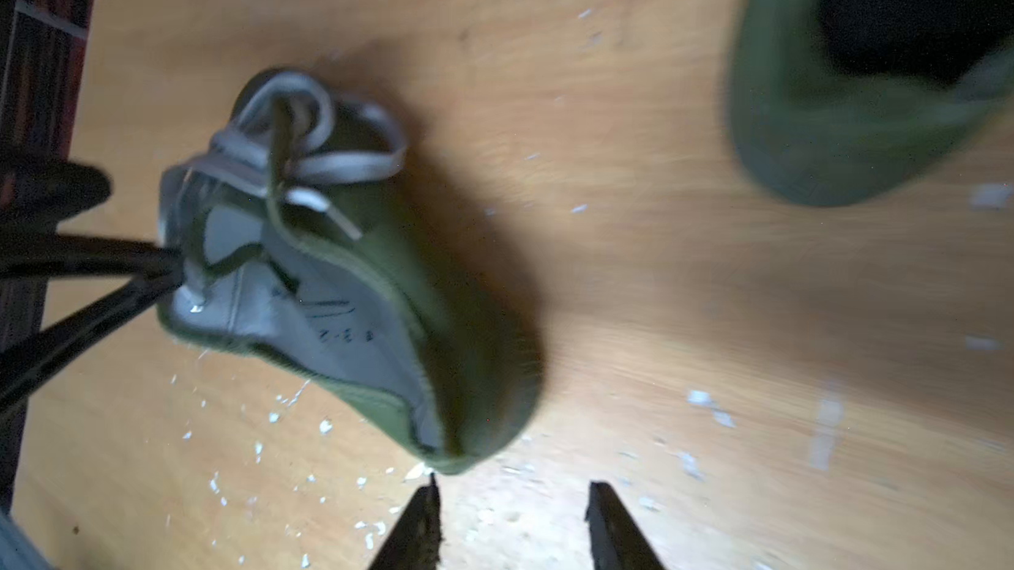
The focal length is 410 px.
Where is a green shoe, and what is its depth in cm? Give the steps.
Pixel: (326, 287)
Edge pixels: (174, 167), (539, 355)
Size in pixels = sqrt((539 - 174)^2 + (355 - 167)^2) = 411 px
Real size ≈ 17.8 cm
Distance from the camera = focal length * real size / size in pixels = 410 * 17.8 / 411 = 17.8 cm
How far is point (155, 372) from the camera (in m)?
0.349
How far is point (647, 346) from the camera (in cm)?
17.5
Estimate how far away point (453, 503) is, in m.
0.211
